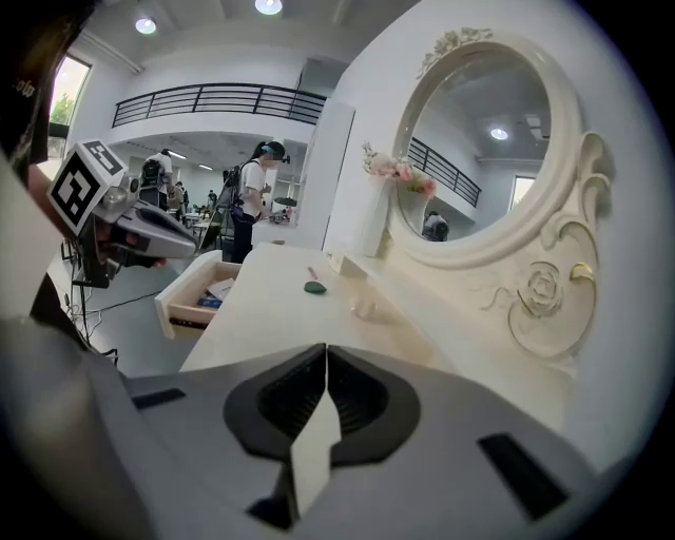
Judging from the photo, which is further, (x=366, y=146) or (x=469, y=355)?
(x=366, y=146)

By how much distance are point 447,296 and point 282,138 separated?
378.2 cm

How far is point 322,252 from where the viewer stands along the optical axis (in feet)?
2.49

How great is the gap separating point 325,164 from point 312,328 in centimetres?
127.5

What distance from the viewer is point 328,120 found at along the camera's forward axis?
0.99 meters

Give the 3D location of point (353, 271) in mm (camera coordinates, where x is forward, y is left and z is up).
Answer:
(537, -79, -10)

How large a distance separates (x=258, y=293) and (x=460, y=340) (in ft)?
1.20

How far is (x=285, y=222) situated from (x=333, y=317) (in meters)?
1.58

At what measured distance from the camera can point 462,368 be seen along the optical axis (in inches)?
4.84

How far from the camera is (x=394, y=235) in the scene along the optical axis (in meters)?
0.42

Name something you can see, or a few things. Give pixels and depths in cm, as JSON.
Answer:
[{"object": "drawer", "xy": [195, 299], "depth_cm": 39.7}]

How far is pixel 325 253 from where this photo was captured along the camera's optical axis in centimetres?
76.0

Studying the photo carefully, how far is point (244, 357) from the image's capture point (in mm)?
179

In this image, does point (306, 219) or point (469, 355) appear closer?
point (469, 355)

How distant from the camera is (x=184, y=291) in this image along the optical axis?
1.087ft

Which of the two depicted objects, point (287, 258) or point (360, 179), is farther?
point (360, 179)

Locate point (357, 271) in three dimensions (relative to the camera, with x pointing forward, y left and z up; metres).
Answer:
(0.539, -0.090, -0.010)

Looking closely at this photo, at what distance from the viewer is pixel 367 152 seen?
0.41 metres
